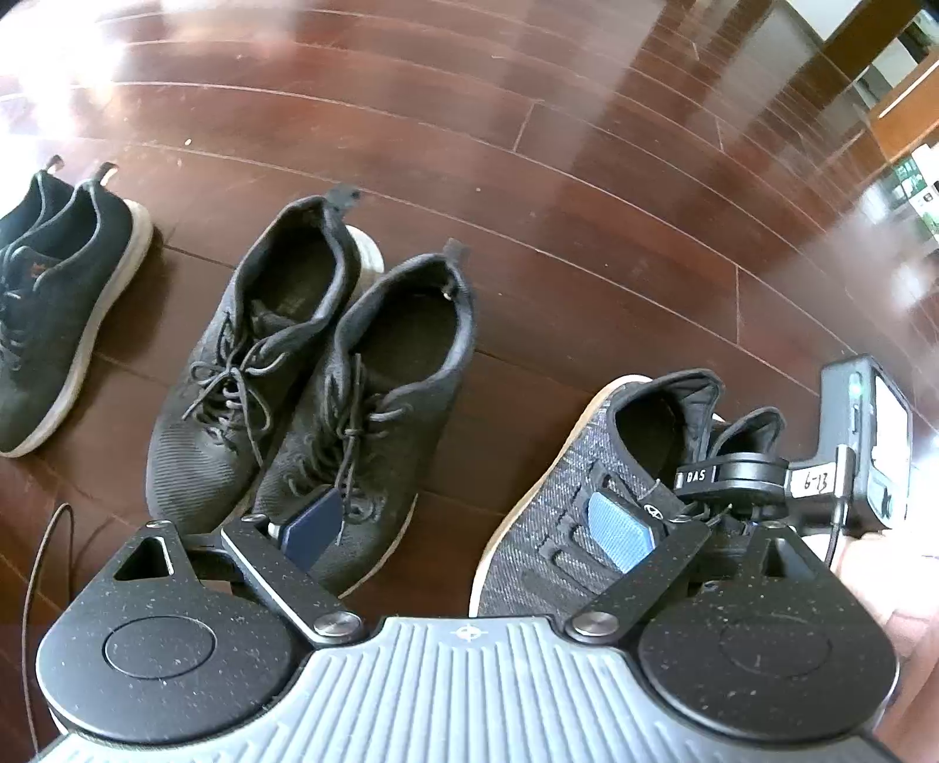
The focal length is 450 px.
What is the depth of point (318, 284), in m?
0.285
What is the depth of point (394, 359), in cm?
29.1
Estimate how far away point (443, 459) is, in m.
0.344
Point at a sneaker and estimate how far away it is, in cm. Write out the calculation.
Pixel: (373, 409)
Edge pixels: (311, 379), (438, 438)
Apparent size = √((438 − 311)² + (438 − 379)²) = 140 px
Real size ≈ 9.2 cm
Depth = focal length × real size ÷ apparent size = 450 × 9.2 ÷ 140 = 29.6 cm
